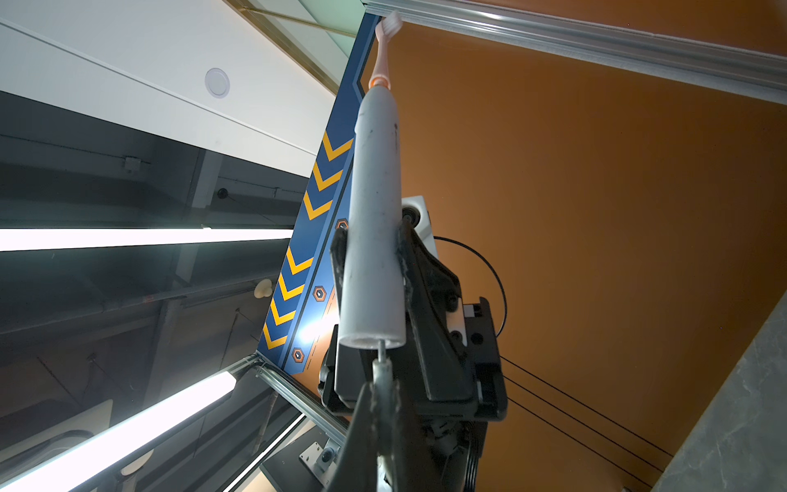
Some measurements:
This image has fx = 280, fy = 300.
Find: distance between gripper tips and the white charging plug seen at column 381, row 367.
approximately 1.0 cm
